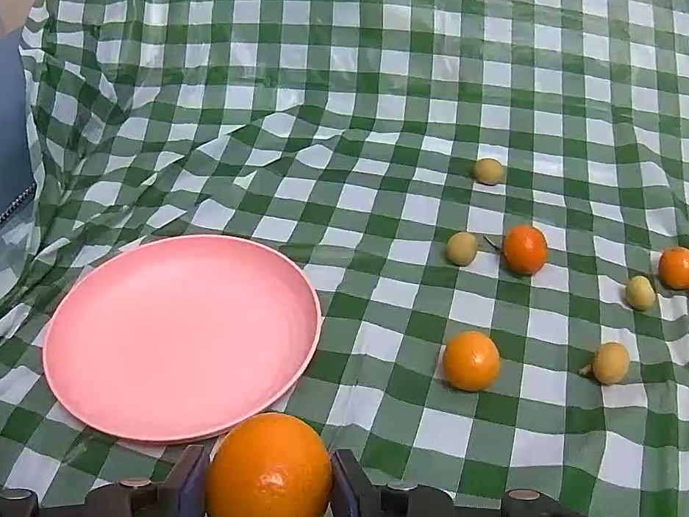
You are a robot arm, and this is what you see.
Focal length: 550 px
Straight-line distance, the pink plate at pixel <188, 334> to the pale yellow fruit at pixel <462, 245>: 23 centimeters.
Judging by eye, the pink plate is 40 centimeters from the camera.
From the lens, the pale yellow fruit at pixel <462, 245> is about 43 centimeters away.
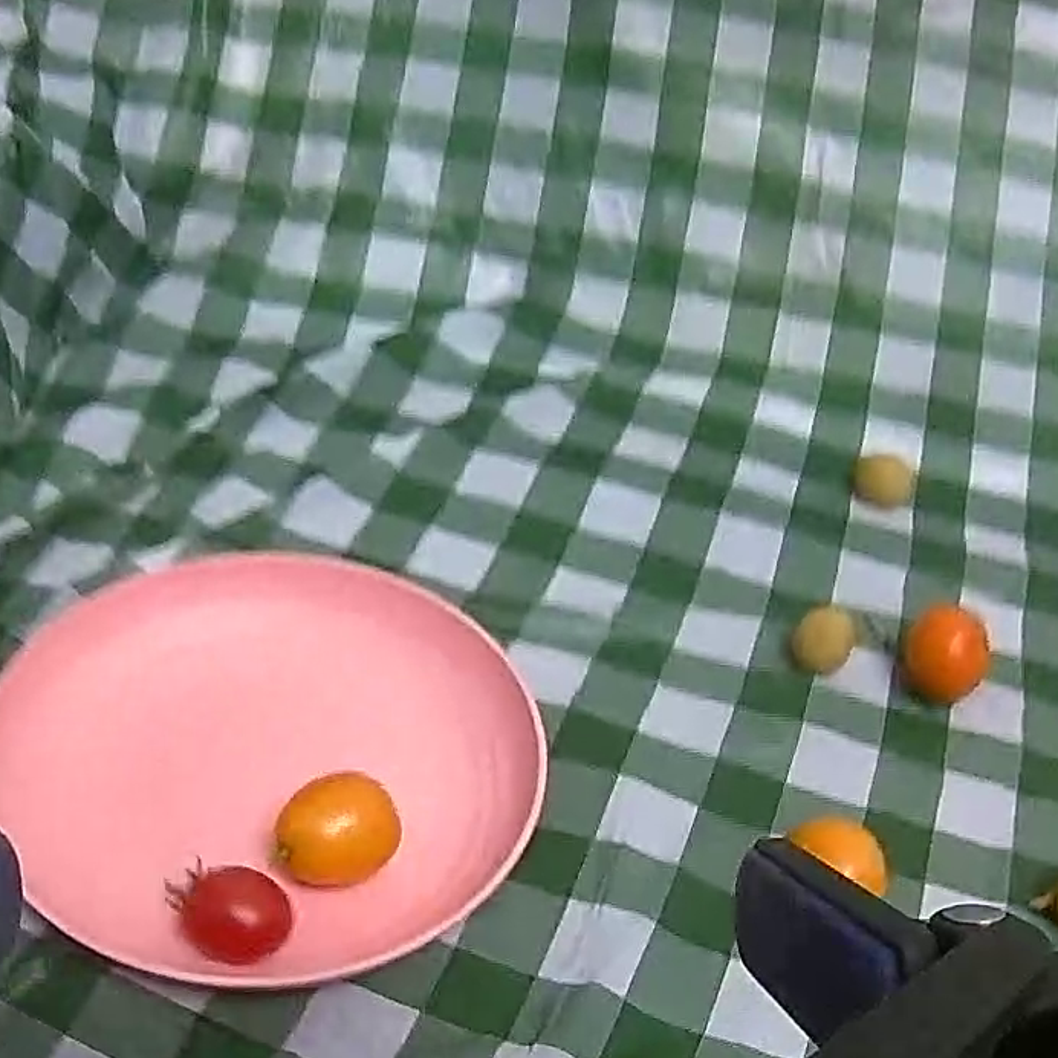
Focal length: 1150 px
Straight-line distance, the green checked cloth at pixel <531, 106> to the orange fruit at pixel <335, 830>: 48 centimeters.
Judging by eye, the red cherry tomato at pixel <234, 913> is 33 centimeters from the camera.
From the lens, the orange fruit at pixel <335, 830> is about 35 centimeters away.
